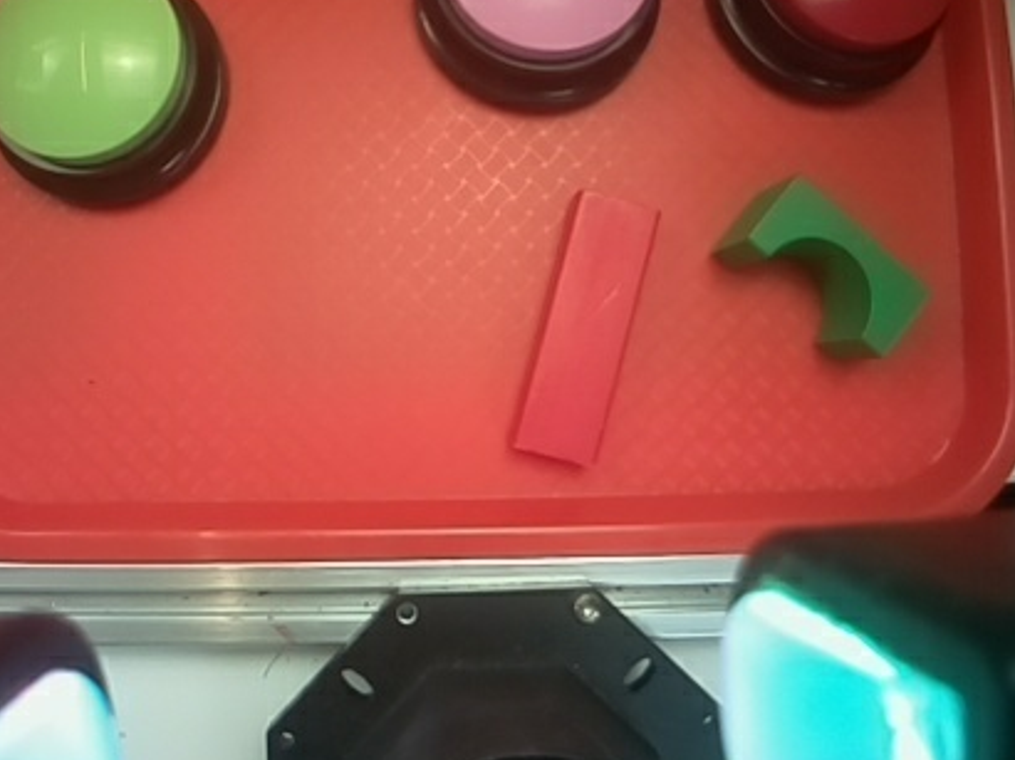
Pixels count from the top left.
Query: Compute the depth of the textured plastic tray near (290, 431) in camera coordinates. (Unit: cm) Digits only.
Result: 28.4
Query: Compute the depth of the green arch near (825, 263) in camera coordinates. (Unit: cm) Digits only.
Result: 28.0
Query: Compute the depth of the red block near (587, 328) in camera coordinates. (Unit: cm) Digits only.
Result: 27.3
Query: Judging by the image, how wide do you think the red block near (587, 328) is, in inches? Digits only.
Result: 1.1
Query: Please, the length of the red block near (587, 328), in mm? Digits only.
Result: 89
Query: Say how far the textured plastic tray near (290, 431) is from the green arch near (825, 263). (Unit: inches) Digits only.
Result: 7.7
